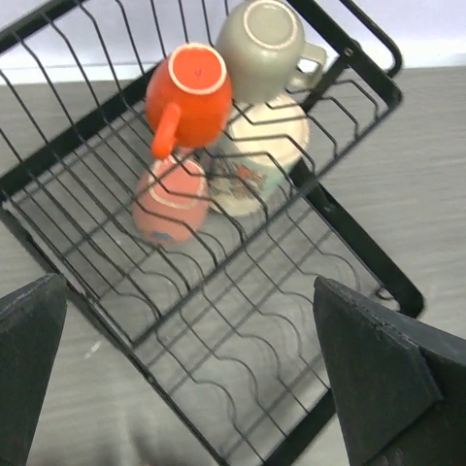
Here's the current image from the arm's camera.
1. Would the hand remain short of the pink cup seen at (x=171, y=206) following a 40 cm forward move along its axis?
no
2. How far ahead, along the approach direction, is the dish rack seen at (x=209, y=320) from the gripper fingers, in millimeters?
147 mm
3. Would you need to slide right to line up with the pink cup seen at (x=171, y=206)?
no
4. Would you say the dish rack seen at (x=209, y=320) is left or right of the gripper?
right
